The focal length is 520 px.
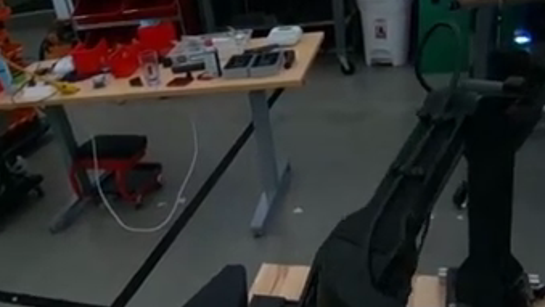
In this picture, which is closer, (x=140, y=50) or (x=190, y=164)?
(x=140, y=50)

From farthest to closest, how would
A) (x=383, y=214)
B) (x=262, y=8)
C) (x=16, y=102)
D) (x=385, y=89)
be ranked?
(x=262, y=8), (x=385, y=89), (x=16, y=102), (x=383, y=214)

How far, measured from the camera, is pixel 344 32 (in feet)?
16.931

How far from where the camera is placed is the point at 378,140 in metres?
3.583

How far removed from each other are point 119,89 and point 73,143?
83.1cm

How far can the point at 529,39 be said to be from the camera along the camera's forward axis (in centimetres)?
355.2

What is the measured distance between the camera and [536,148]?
121.05 inches

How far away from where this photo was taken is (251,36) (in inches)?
118.33

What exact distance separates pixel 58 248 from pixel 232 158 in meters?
1.292

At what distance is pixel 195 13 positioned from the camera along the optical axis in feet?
18.106

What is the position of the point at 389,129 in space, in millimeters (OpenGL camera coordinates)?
(812, 161, -3720)

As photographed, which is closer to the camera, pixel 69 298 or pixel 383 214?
pixel 383 214

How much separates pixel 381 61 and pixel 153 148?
2437mm

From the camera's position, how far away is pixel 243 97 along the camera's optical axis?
4600 mm

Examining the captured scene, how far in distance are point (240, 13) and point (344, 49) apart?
3.861 feet

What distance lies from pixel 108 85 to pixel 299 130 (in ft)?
5.272

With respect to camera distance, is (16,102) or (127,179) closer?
(16,102)

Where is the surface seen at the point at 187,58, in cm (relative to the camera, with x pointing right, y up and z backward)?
(-45.5, 49.6, -278.7)

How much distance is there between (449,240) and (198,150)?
76.32 inches

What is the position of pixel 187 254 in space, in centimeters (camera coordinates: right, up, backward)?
(-44.6, -52.7, -265.3)

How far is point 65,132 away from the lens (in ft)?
10.375

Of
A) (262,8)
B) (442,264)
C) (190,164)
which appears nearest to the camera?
(442,264)

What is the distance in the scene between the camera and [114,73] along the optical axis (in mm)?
2850
